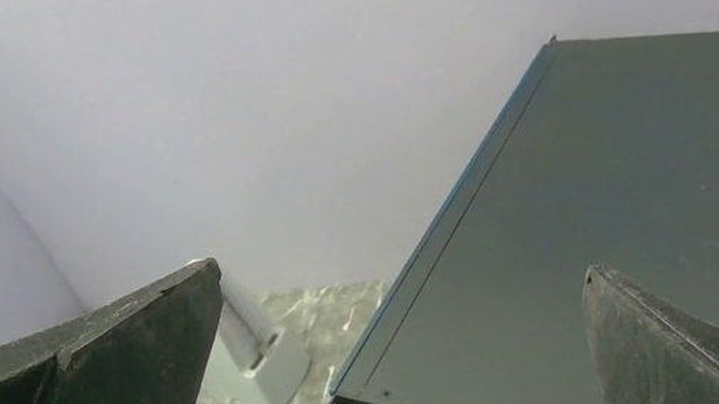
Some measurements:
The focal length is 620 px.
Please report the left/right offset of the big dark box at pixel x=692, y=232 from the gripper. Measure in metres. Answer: Right: 0.164 metres.
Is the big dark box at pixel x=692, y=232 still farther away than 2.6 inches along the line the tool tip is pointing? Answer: Yes.
